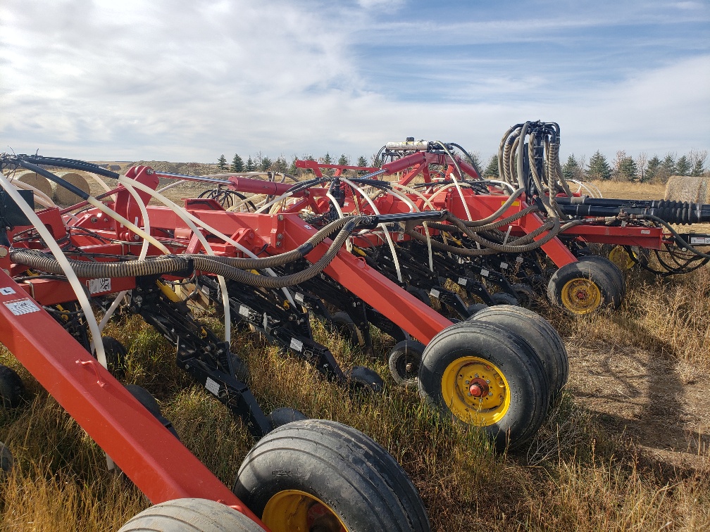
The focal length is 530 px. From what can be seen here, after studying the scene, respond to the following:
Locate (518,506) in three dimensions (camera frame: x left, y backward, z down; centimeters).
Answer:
(-81, -262, 118)

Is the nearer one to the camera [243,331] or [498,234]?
[243,331]

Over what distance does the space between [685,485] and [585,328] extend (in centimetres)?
283

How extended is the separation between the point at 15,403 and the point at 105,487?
133cm

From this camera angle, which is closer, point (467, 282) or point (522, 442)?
point (522, 442)

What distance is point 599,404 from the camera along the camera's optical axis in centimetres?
392

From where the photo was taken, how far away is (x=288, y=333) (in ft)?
13.2

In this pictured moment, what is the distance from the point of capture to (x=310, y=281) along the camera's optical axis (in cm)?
473

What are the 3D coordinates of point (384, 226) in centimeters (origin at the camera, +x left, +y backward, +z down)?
(-25, -447, -33)

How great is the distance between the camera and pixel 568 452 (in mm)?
3139

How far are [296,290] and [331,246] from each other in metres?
1.43

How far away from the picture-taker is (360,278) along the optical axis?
387cm

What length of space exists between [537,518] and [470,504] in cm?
32

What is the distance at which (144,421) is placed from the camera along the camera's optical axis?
6.29ft

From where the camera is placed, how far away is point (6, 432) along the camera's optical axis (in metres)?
3.13

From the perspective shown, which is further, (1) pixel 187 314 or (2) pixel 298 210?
(2) pixel 298 210

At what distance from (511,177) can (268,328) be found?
502 centimetres

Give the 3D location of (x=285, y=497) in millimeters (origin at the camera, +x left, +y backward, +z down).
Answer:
(250, -1918, 835)

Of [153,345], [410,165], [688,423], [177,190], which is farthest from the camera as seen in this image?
[177,190]

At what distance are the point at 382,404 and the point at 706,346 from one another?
10.9 feet

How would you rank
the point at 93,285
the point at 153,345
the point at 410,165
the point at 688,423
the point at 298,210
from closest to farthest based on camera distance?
the point at 93,285 < the point at 688,423 < the point at 153,345 < the point at 298,210 < the point at 410,165

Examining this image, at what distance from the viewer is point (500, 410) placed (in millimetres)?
3078

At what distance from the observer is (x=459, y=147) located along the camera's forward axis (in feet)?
30.2
